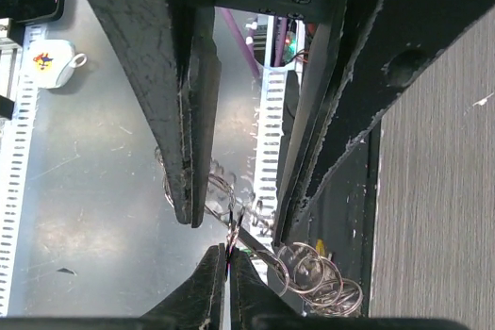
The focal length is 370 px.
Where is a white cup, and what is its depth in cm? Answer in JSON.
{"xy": [51, 63], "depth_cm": 49.9}
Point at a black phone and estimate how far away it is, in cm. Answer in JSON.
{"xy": [24, 4], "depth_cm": 53.8}
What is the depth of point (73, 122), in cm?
51.2
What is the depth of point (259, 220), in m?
0.43
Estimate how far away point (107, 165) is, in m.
0.49
